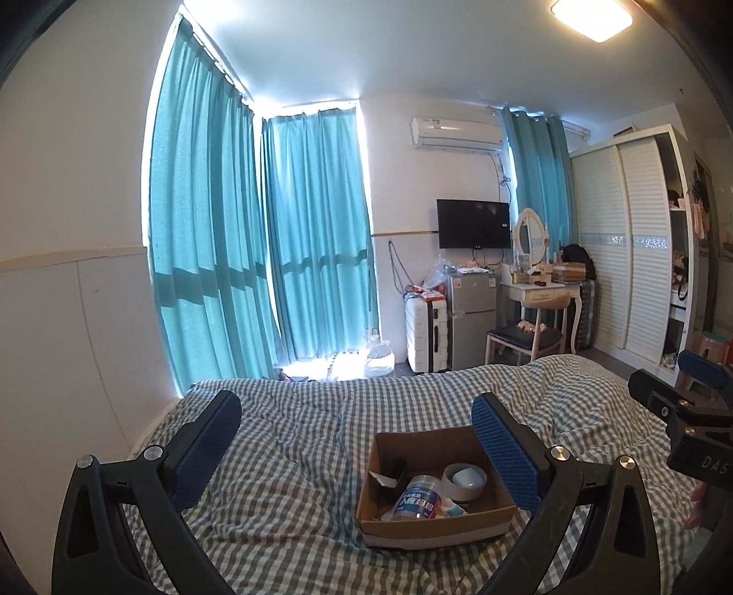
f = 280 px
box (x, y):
(435, 533)
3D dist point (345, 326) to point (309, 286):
0.50 metres
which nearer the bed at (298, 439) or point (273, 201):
the bed at (298, 439)
